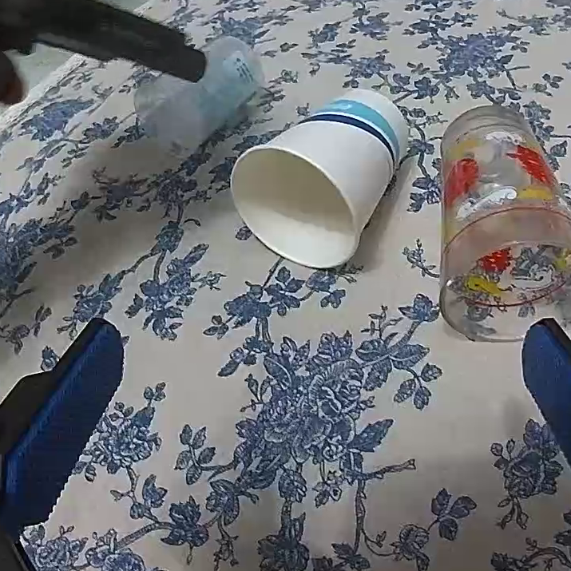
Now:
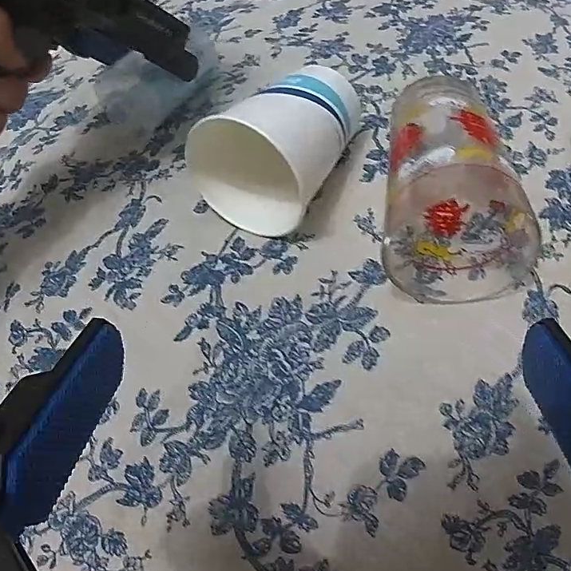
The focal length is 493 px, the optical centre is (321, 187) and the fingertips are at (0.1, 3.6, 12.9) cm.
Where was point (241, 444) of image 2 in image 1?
[291, 484]
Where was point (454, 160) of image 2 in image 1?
[516, 203]
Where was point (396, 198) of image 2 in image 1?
[454, 237]
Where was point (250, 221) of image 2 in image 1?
[296, 251]
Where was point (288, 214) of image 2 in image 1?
[338, 245]
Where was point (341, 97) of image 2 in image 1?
[391, 125]
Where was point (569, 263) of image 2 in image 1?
out of view
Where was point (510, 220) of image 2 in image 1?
[562, 257]
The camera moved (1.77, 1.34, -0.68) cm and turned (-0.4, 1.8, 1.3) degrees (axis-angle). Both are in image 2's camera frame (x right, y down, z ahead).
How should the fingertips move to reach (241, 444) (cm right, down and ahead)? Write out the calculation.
In image 1: (291, 484)
Lens distortion: too large to triangulate
Estimated depth ≈ 17.7 cm
Right of the camera ≈ -3.2 cm
Down from the camera ≈ 10.3 cm
Offset = (right, down, depth) − fingertips = (-3.2, 10.3, 17.7) − (0.1, 3.6, 12.9) = (-3.3, 6.7, 4.8) cm
Between the fingers? no
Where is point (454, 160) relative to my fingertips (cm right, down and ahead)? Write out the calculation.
In image 1: (516, 203)
Lens distortion: too large to triangulate
Estimated depth ≈ 18.9 cm
Right of the camera = (x − centre x) × depth ÷ focal length = (454 − 321) × 18.9 ÷ 493 = 5.1 cm
Down from the camera = (y − centre y) × depth ÷ focal length = (160 − 187) × 18.9 ÷ 493 = -1.0 cm
Offset = (right, down, depth) − fingertips = (5.1, -1.0, 18.9) − (0.1, 3.6, 12.9) = (5.0, -4.6, 6.0) cm
Between the fingers? no
